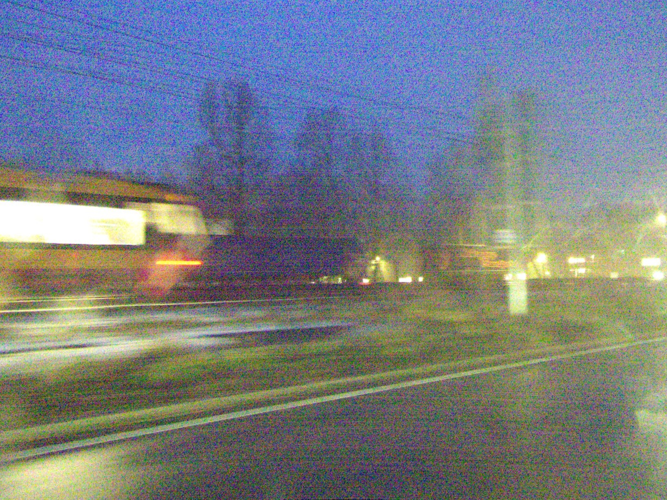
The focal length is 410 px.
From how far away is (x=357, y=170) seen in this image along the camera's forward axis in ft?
146

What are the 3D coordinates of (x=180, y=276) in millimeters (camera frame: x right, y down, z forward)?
(-4940, 835, 13414)

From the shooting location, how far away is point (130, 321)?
25.0ft

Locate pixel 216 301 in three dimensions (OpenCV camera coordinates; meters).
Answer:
(-2.67, 1.12, 9.45)

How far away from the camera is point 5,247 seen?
440 inches

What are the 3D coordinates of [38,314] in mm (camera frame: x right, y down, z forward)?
(-5418, 1138, 7704)

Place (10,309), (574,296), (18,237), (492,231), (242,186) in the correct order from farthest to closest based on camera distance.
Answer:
(242,186) → (574,296) → (18,237) → (492,231) → (10,309)

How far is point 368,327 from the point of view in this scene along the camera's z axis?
787 centimetres

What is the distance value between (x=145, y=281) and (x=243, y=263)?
1661cm

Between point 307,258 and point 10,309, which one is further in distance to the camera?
point 307,258

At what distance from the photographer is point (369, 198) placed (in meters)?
43.4

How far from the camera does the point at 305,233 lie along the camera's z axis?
105ft

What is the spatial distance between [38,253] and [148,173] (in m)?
3.62

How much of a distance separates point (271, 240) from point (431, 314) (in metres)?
22.9

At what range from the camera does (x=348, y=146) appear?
1.53 metres

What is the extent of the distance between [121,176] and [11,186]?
2647mm

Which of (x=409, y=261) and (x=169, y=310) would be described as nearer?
(x=169, y=310)

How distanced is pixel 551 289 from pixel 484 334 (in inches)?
370

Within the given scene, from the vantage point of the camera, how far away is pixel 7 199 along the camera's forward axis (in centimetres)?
1134

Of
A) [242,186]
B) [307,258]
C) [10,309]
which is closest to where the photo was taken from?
[10,309]

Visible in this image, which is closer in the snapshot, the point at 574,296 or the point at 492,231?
the point at 492,231

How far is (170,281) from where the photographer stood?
13.2 meters

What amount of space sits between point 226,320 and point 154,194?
6.59m
